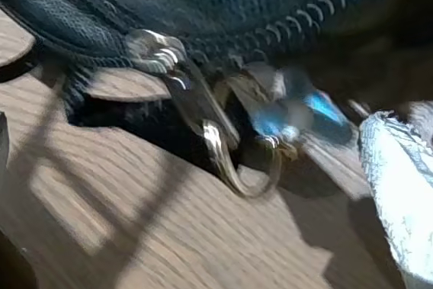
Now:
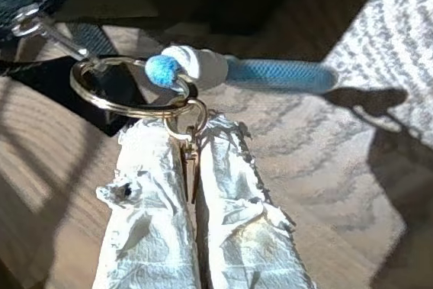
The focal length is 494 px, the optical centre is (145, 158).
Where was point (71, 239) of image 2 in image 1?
[139, 287]
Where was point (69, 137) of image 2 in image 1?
[141, 166]
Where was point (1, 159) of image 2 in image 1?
[44, 188]
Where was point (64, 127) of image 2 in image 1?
[134, 154]
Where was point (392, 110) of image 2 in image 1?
out of view
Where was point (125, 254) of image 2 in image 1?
moved
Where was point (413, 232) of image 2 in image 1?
out of view
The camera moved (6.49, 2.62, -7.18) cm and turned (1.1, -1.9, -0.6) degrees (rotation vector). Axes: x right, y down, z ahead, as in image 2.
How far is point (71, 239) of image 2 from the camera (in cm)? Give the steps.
Same point in image 1: (139, 287)
Lens distortion: small
Corrected for the turn = (139, 287) rotated by (-1.1, 1.9, 0.6) degrees = (154, 297)
Disparity in x = 154 - 71 = 83 px
Pixels from centre = 154 - 145 = 9 px
Depth = (focal length * move right - pixels from centre * move ahead) / disparity = (494 * 6.49 - 9 * (-7.18)) / 83 = (3206.06 - (-64.62)) / 83 = 3270.68 / 83 = 39.4 cm
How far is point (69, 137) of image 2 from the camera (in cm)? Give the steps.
Same point in image 1: (141, 166)
Lens distortion: small
Corrected for the turn = (141, 166) rotated by (-1.1, 1.9, 0.6) degrees = (157, 176)
Disparity in x = 157 - 69 = 88 px
Pixels from centre = 157 - 145 = 12 px
Depth = (focal length * move right - pixels from centre * move ahead) / disparity = (494 * 6.49 - 12 * (-7.18)) / 88 = (3206.06 - (-86.16)) / 88 = 3292.22 / 88 = 37.4 cm
